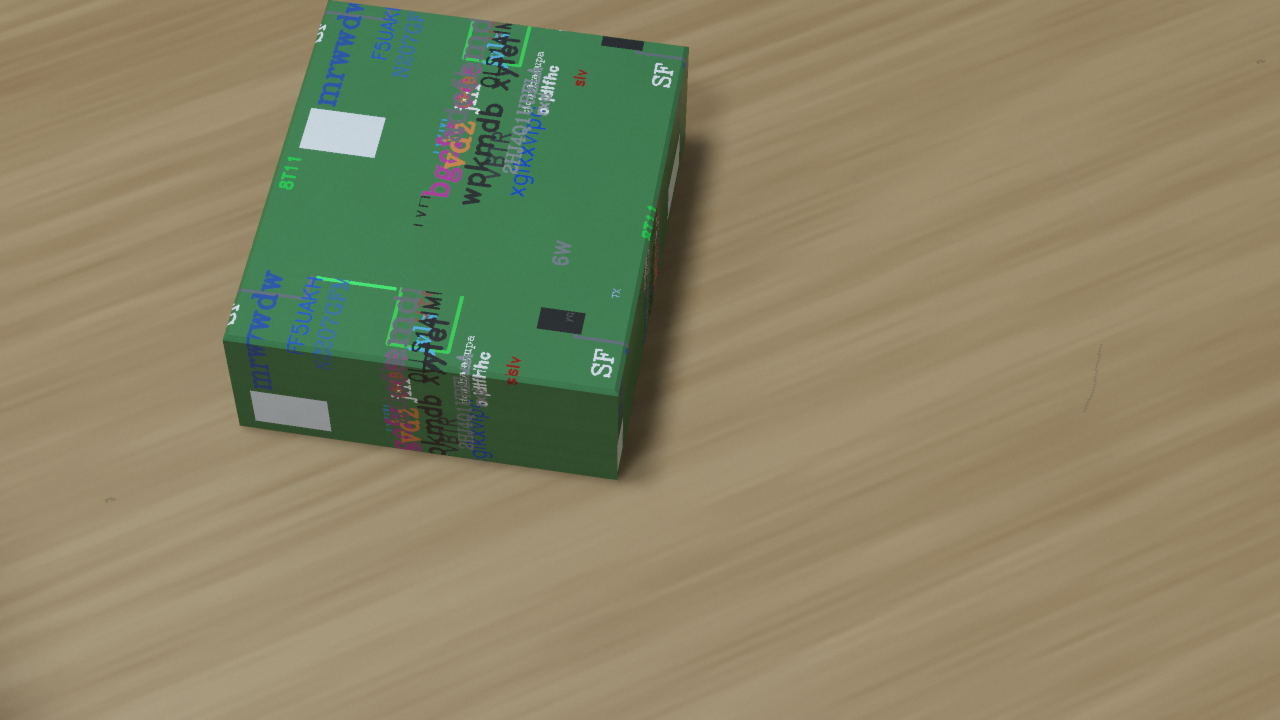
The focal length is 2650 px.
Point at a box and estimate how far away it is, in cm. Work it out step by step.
Position in the image: (462, 240)
Endpoints: (423, 451), (485, 20)
Span in pixels = sqrt((485 - 423)**2 + (451 - 20)**2) = 435 px
Real span ~ 8.7 cm
Depth = focal length * real span / span in pixels = 2650 * 8.7 / 435 = 53.0 cm
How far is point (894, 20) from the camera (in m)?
0.55
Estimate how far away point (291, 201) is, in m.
0.49
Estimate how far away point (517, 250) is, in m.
0.48
